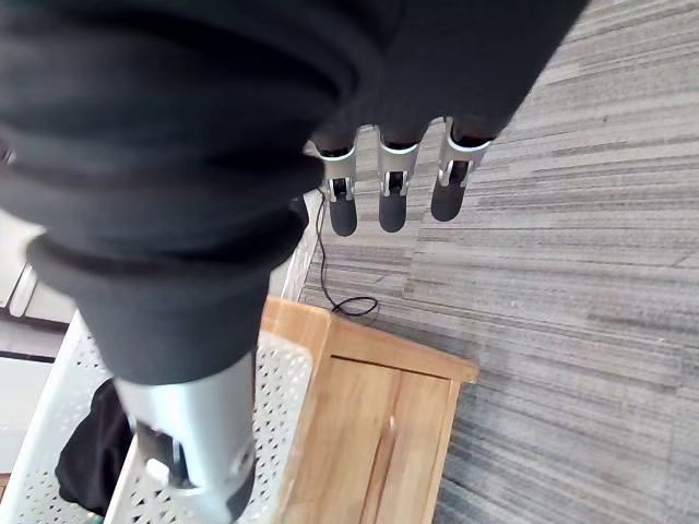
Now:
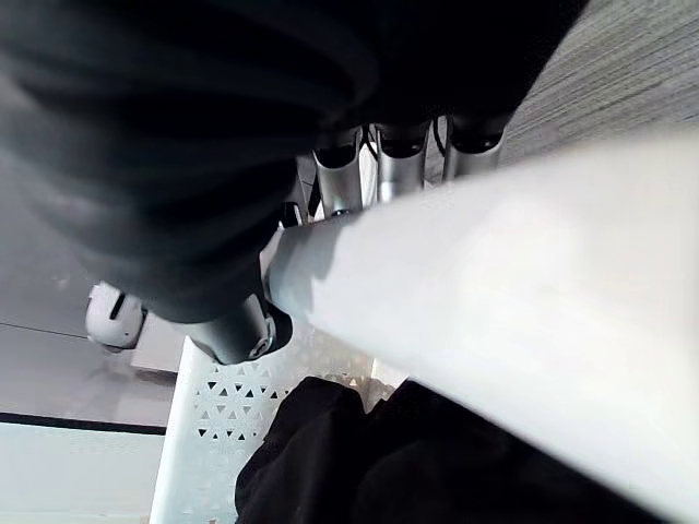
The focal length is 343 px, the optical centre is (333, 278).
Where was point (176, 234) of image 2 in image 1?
on the gripper
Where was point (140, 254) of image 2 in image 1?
on the gripper
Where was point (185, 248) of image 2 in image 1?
on the gripper
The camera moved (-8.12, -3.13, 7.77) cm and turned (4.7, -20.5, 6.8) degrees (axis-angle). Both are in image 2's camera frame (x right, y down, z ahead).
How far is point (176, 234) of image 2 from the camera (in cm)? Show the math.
Match in image 1: it moves with the camera, so can't triangulate
Depth ≈ 6.2 cm
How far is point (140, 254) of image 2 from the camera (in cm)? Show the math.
Match in image 1: it moves with the camera, so can't triangulate
Depth ≈ 6.4 cm
